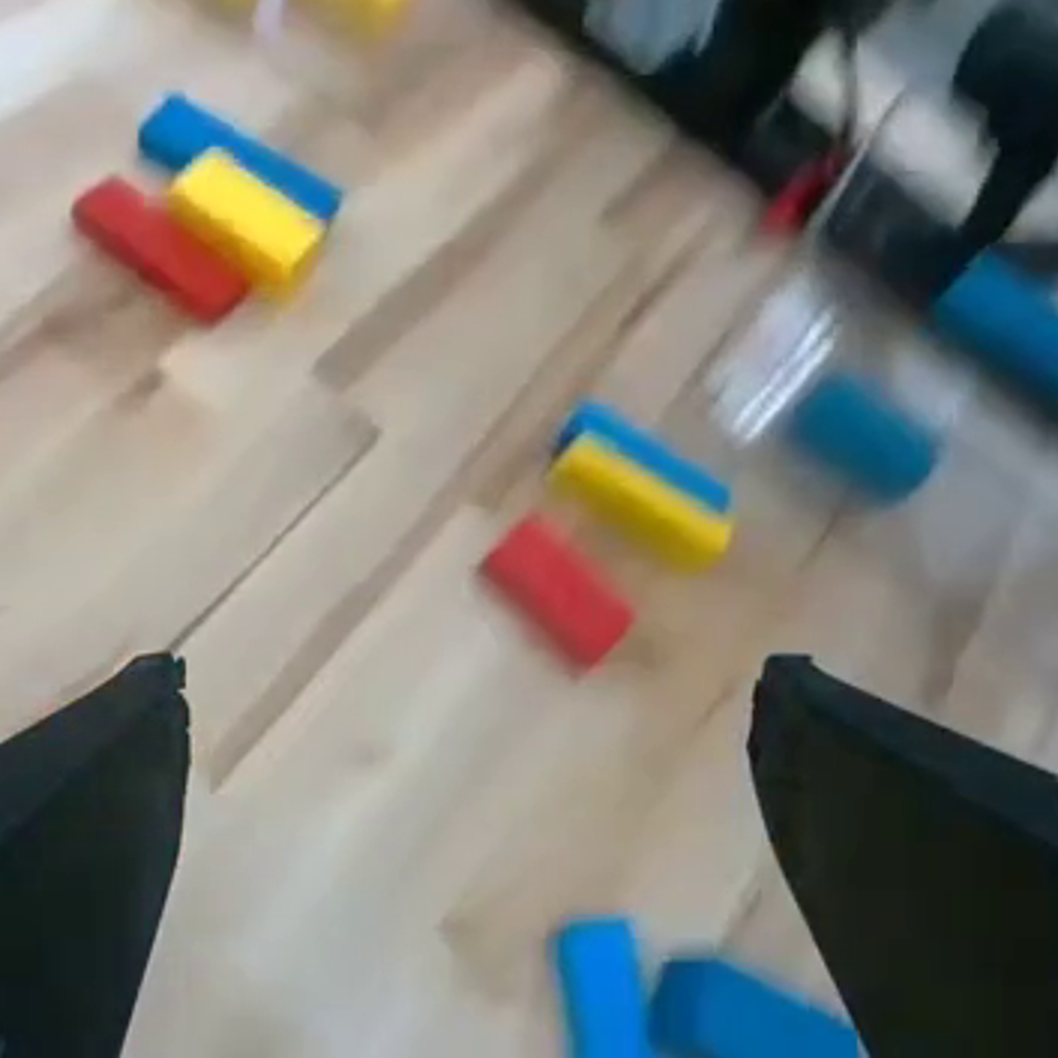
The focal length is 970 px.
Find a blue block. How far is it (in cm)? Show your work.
Pixel: (594, 418)
Edges: (564, 423), (713, 478)
Size in pixels = √((713 − 564)² + (478 − 423)²) = 159 px
Actual size ≈ 6.8 cm
Distance = focal length × actual size / size in pixels = 970 × 6.8 / 159 = 41.5 cm
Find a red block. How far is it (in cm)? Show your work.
Pixel: (121, 220)
Edges: (87, 192), (232, 304)
Size in pixels = √((232 − 87)² + (304 − 192)²) = 183 px
Actual size ≈ 7.7 cm
Distance = focal length × actual size / size in pixels = 970 × 7.7 / 183 = 40.8 cm
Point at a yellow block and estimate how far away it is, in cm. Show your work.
Pixel: (627, 499)
Edges: (559, 455), (720, 553)
Size in pixels = √((720 − 559)² + (553 − 455)²) = 188 px
Actual size ≈ 7.8 cm
Distance = focal length × actual size / size in pixels = 970 × 7.8 / 188 = 40.2 cm
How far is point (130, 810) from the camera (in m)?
0.085
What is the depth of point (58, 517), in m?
0.358
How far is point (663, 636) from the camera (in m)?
0.406
